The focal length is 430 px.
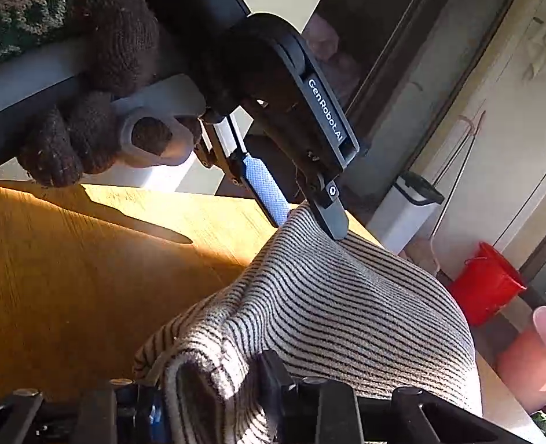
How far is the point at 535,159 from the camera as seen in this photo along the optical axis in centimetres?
193.2

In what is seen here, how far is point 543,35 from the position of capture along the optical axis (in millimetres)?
1553

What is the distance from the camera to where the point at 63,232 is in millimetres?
235

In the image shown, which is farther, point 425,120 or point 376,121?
point 425,120

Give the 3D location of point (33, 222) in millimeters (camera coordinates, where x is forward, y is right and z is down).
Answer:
(228, -140, -2)

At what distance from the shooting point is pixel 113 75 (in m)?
0.152

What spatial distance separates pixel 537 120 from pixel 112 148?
230.4 centimetres

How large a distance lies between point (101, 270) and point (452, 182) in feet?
7.100

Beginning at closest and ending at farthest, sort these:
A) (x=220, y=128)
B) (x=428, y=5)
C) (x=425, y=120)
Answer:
(x=220, y=128)
(x=428, y=5)
(x=425, y=120)

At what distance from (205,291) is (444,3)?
1.520m

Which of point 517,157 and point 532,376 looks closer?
point 532,376

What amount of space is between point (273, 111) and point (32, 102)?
109 millimetres

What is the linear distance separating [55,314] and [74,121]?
9.5 cm

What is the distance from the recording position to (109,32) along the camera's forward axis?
14.4cm

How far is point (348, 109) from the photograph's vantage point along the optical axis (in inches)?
60.89

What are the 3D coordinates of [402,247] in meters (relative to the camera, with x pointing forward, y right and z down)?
(1.998, 0.619, 0.114)

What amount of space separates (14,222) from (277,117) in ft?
0.522

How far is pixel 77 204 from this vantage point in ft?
0.871

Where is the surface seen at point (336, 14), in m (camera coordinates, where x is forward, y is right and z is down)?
(1.835, 0.315, -0.962)

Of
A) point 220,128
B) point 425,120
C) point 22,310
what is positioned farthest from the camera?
point 425,120

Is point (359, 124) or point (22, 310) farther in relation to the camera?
point (359, 124)

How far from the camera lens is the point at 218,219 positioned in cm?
34.7

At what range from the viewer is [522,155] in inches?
77.11
